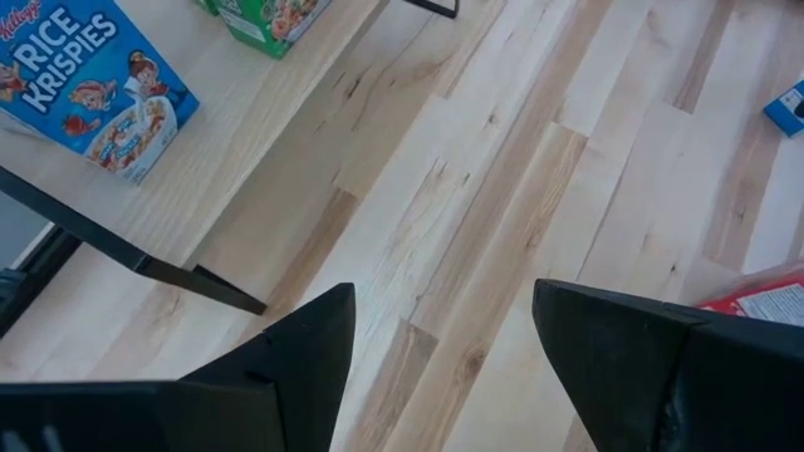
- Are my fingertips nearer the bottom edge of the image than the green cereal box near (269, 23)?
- Yes.
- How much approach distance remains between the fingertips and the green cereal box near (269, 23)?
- The green cereal box near (269, 23): 191 mm.
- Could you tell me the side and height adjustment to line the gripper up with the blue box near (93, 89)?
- Slide 168 mm to the left and 53 mm up.
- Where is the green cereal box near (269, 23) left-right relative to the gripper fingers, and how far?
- About 98 mm to the left.
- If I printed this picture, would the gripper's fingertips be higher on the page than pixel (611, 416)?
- Yes.
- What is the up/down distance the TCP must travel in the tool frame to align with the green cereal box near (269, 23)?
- Moving 92 mm up aligns it.
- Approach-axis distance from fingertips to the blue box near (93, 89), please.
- The blue box near (93, 89) is 117 mm ahead.
